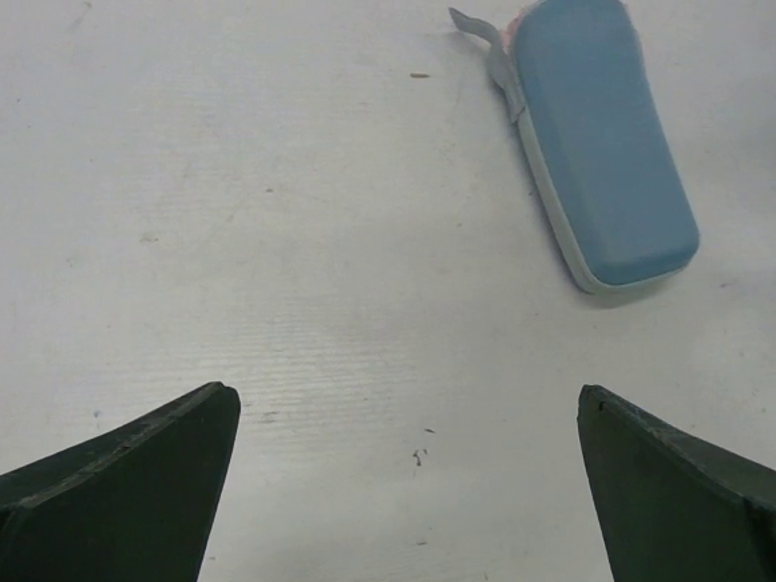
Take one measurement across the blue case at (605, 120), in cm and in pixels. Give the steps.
True size ≈ 7.8 cm
Opposite edges: (527, 157), (652, 99)
Size in pixels = √((652 - 527)² + (157 - 99)²) = 138 px
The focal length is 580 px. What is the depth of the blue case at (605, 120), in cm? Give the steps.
Distance = focal length × true size / size in pixels = 580 × 7.8 / 138 = 32.8 cm
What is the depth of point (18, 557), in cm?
7.1
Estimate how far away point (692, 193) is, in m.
0.382
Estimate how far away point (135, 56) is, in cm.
34.0
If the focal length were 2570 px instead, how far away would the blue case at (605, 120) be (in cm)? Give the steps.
Distance = focal length × true size / size in pixels = 2570 × 7.8 / 138 = 145.3 cm
